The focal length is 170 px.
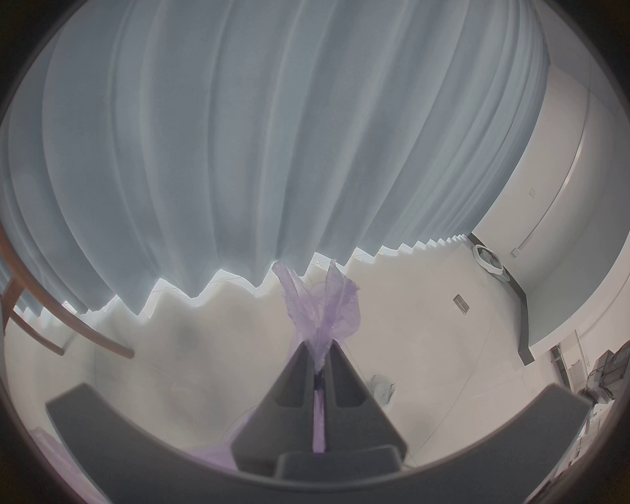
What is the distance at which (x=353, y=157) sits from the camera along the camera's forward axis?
17.07 inches

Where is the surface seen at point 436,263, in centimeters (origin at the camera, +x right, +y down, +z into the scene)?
(81.0, 7.3, 99.2)

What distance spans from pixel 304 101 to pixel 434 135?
457 mm

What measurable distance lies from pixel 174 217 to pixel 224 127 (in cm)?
20.2

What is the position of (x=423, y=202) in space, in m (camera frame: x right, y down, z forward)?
(0.507, -0.231, 0.696)

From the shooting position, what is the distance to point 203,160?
0.277 metres

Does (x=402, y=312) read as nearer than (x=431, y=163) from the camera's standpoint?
No

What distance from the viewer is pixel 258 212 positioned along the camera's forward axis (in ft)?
1.139

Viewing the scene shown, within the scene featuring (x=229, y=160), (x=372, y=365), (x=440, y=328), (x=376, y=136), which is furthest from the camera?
(x=440, y=328)

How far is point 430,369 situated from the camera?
476mm

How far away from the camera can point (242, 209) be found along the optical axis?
35.6cm

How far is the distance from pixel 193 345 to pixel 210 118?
21.24 inches

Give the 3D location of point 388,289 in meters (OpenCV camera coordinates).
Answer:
(0.325, 0.167, 0.714)

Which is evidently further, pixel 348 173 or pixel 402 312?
pixel 402 312

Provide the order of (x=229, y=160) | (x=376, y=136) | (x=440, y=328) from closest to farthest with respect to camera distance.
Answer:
(x=229, y=160) < (x=376, y=136) < (x=440, y=328)

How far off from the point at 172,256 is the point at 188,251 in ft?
0.150

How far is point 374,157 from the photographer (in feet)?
1.376

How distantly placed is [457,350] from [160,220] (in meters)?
1.098

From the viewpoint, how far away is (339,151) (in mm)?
319

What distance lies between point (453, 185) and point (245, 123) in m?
0.972

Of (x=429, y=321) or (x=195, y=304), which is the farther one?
(x=429, y=321)

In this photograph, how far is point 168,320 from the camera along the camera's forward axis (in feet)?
1.278

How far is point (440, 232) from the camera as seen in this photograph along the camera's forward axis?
1065mm
